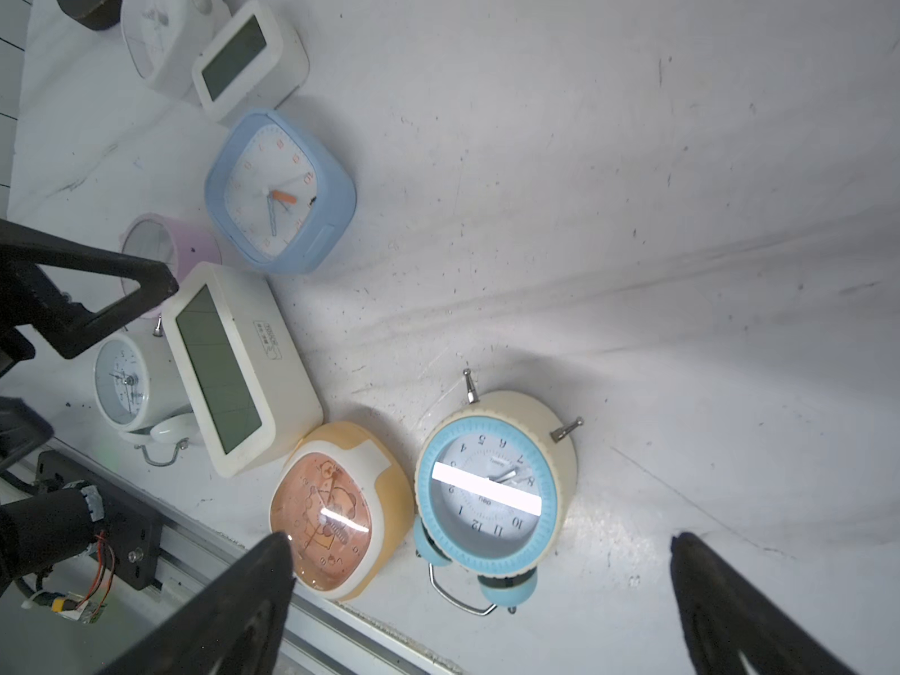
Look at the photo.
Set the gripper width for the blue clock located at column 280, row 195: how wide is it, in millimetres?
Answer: 103 millimetres
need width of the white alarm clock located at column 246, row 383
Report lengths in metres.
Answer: 0.084 metres
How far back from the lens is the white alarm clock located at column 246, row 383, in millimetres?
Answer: 260 millimetres
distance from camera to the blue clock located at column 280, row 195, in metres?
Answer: 0.269 metres
